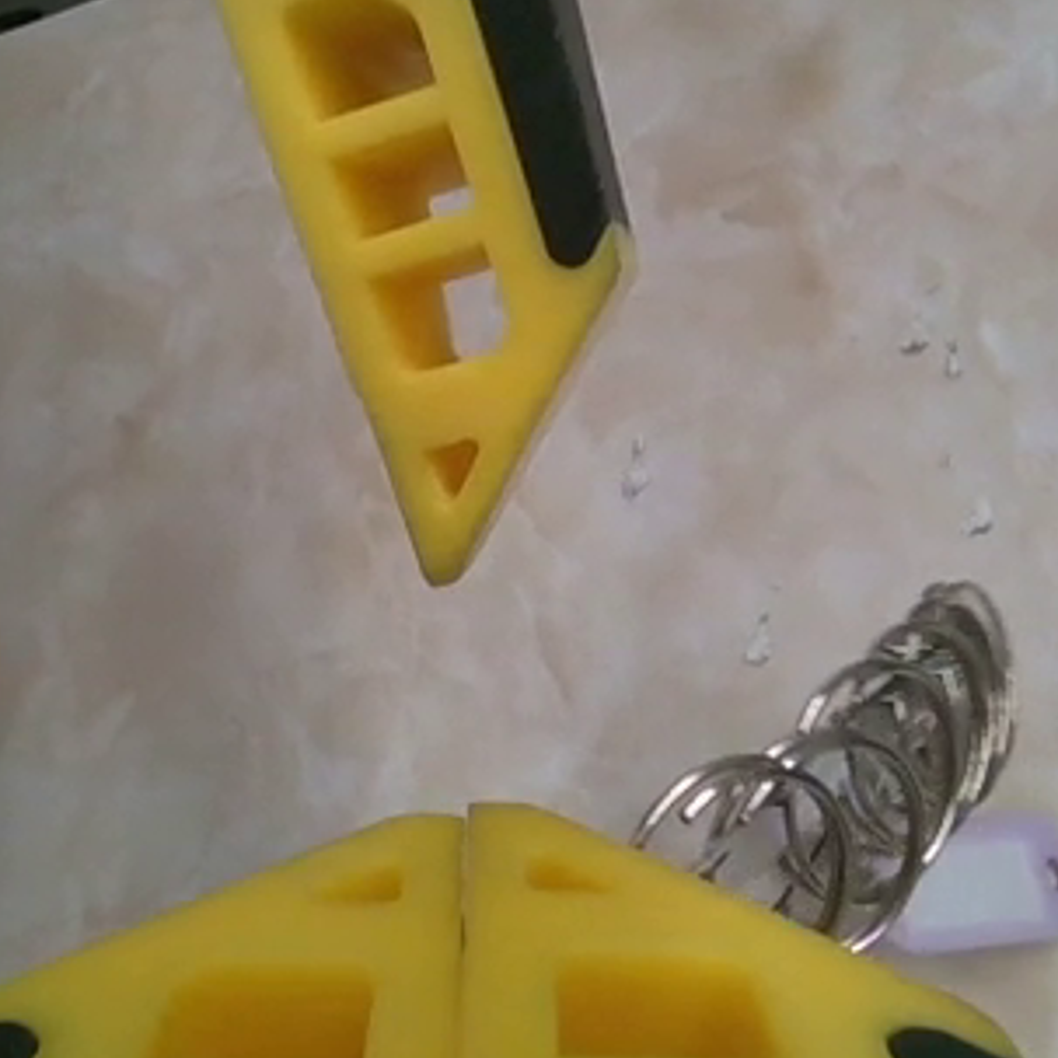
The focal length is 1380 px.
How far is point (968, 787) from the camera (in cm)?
26.8
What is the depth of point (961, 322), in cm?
31.7
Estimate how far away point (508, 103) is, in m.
0.109
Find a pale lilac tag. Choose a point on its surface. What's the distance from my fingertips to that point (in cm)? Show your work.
Where the fingertips would meet: at (463, 882), depth ≈ 9.4 cm
Pale lilac tag: at (993, 888), depth ≈ 26.1 cm
Forward = object depth - fingertip depth = 26.1 - 9.4 = 16.7 cm
Right of the fingertips ≈ 10.3 cm
Down from the fingertips ≈ 6.3 cm
Straight-line distance = √(forward² + right² + down²) = √(16.7² + 10.3² + 6.3²) = 20.6 cm
